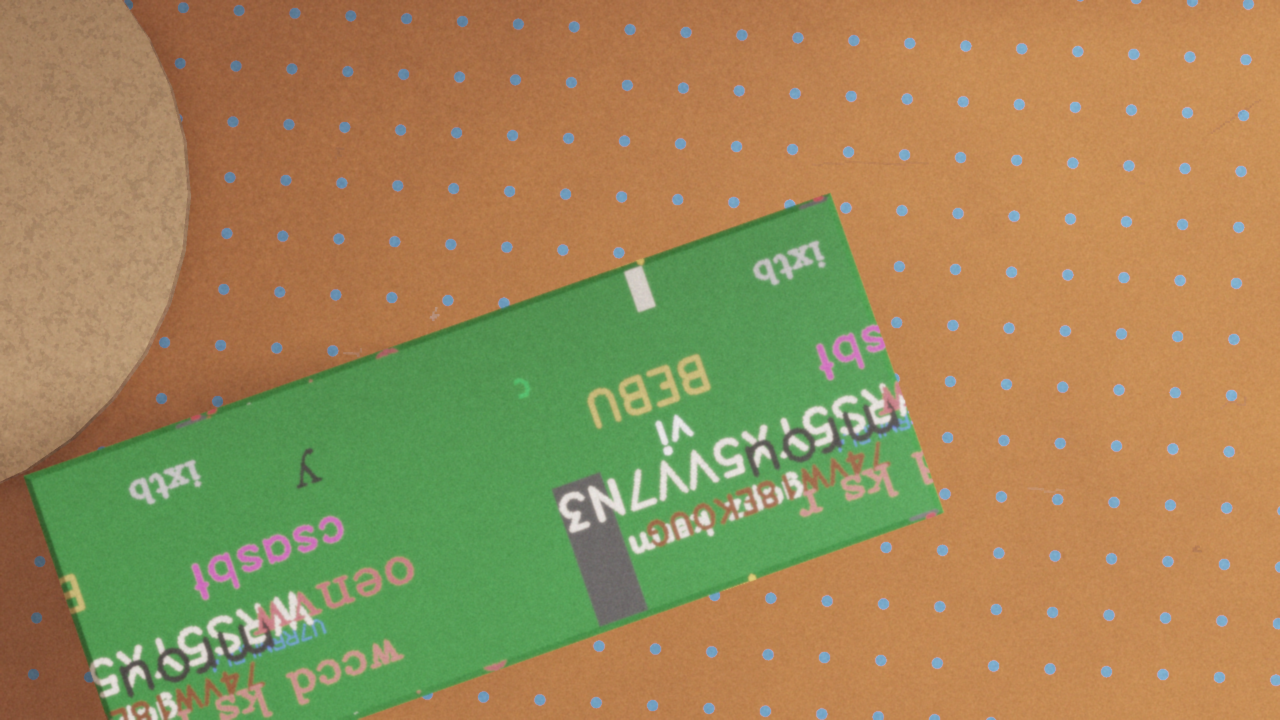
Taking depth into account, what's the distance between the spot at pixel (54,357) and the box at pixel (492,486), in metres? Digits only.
0.176

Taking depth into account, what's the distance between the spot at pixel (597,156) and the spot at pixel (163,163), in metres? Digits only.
0.068

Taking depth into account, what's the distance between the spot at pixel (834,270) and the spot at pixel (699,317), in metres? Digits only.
0.016

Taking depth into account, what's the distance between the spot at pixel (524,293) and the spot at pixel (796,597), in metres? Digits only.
0.064

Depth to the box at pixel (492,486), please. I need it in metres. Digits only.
0.387

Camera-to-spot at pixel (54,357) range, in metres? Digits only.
0.545

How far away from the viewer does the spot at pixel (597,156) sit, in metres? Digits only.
0.550

